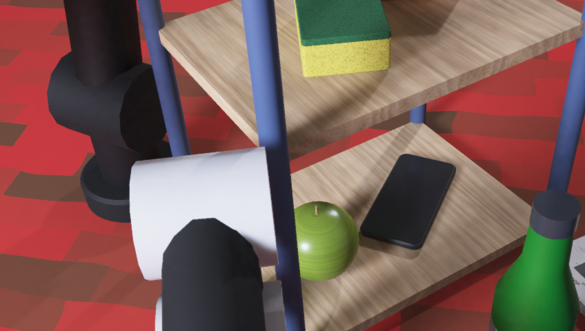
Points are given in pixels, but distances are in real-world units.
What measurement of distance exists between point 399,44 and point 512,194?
0.923 feet

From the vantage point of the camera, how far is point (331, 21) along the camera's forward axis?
0.574 metres

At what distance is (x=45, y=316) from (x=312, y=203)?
292 millimetres

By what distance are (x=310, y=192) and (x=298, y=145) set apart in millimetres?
317

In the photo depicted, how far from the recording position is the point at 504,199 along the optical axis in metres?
0.797

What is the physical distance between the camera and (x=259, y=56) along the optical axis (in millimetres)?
448

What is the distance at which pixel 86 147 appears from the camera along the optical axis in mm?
947

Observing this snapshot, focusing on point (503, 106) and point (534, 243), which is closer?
point (534, 243)

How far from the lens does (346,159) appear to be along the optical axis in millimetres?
869

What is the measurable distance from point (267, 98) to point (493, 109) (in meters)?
0.555

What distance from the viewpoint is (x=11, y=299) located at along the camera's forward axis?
2.475 ft

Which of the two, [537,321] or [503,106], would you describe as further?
[503,106]

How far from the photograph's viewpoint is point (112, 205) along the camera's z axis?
811mm

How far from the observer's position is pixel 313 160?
2.931ft

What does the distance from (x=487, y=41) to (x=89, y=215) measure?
0.491 m

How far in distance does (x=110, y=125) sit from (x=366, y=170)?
0.296 meters

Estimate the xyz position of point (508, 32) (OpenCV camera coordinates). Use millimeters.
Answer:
(179, -111, 609)

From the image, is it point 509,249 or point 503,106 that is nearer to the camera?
point 509,249

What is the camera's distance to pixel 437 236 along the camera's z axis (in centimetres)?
76.2

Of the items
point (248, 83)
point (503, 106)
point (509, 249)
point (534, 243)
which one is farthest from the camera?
point (503, 106)

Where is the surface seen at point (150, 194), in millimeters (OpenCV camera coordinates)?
(-84, 17, 429)

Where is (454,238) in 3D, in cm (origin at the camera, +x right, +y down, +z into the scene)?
(16.8, 7.5, 75.8)

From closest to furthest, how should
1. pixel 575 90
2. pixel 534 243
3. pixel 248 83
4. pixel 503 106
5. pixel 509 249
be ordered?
1. pixel 534 243
2. pixel 248 83
3. pixel 575 90
4. pixel 509 249
5. pixel 503 106
